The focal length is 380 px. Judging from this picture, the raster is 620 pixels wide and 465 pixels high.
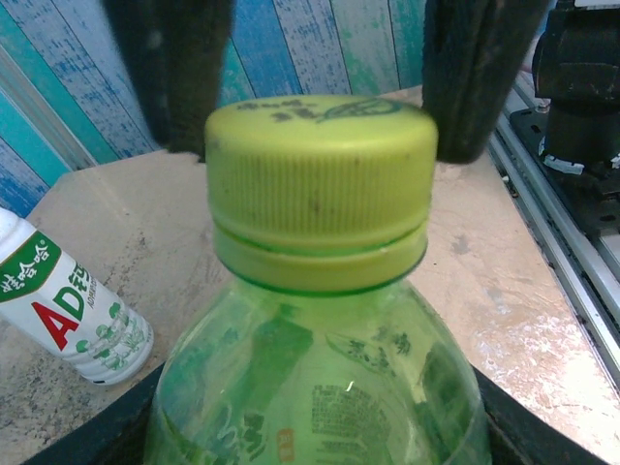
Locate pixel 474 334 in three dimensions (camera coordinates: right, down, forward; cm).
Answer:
(12.0, 7.5, 27.8)

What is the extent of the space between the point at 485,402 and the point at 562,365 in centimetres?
23.4

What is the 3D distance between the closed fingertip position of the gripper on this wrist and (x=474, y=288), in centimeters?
24.7

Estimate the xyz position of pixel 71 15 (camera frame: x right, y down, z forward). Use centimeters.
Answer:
(-37.4, -33.7, 58.1)

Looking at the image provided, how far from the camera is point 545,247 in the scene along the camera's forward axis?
328 mm

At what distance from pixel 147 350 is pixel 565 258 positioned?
0.370 m

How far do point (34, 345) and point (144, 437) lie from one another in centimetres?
43.9

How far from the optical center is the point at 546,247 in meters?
0.326

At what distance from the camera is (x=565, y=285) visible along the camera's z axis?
0.300 meters

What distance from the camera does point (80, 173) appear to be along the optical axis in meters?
0.692

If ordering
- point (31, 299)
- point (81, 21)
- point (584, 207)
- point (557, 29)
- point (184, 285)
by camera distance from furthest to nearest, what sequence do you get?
point (81, 21)
point (184, 285)
point (584, 207)
point (557, 29)
point (31, 299)

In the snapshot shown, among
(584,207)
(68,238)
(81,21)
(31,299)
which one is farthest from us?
(81,21)

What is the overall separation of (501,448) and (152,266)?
43.9 centimetres

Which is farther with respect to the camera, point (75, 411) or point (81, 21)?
point (81, 21)

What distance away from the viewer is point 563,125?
1.083 feet

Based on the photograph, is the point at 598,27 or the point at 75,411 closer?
the point at 598,27

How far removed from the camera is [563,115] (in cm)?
32.4

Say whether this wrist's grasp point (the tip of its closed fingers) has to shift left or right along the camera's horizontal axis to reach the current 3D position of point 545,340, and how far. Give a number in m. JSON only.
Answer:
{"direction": "right", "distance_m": 0.162}

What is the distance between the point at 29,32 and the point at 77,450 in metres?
0.778

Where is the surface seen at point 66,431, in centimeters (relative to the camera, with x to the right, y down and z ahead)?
(-20.7, 16.8, 31.6)

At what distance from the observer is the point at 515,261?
31.1cm

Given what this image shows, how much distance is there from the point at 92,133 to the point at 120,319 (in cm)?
55.8

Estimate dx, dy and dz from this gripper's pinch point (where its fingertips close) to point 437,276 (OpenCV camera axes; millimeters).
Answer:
(107, 4, 227)

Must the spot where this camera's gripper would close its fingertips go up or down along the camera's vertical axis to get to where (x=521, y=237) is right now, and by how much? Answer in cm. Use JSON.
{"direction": "up", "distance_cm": 2.9}

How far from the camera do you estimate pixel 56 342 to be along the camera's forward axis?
0.930 feet

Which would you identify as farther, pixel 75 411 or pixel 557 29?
pixel 75 411

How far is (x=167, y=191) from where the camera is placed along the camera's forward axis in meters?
0.558
